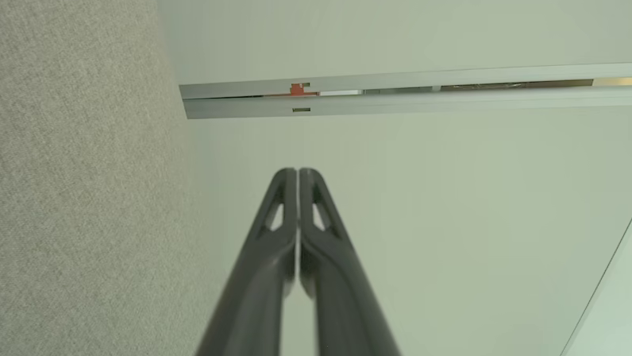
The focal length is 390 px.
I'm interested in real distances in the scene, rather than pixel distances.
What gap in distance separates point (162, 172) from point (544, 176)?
0.787m

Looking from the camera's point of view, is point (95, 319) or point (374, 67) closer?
point (95, 319)

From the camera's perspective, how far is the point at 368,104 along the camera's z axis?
74.4 cm

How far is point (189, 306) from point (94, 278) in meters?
0.177

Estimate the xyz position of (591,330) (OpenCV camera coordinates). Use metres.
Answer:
(0.759, 0.420, 1.116)

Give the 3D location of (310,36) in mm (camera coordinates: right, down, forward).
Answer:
(-10, -251, 667)

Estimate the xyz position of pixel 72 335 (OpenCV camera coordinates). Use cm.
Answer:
(-14.2, 9.3, 21.6)

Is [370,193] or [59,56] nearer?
[59,56]

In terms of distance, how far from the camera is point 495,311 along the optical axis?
3.617 feet

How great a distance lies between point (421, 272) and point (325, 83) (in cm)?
56.6

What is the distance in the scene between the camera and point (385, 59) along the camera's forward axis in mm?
690

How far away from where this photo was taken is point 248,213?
88.8cm

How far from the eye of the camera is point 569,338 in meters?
1.143

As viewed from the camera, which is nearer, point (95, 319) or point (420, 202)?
point (95, 319)

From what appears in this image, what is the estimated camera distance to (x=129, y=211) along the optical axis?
282mm

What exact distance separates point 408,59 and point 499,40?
5.93 inches

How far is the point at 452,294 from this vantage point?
1057 mm

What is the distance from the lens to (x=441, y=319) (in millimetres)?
1122

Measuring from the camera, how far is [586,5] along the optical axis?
2.054 feet

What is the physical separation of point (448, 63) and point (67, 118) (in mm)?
633

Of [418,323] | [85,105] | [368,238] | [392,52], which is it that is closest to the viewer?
[85,105]

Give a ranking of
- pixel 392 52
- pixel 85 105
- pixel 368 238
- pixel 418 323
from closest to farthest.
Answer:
pixel 85 105 → pixel 392 52 → pixel 368 238 → pixel 418 323

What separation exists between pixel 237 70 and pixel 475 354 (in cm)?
109.9
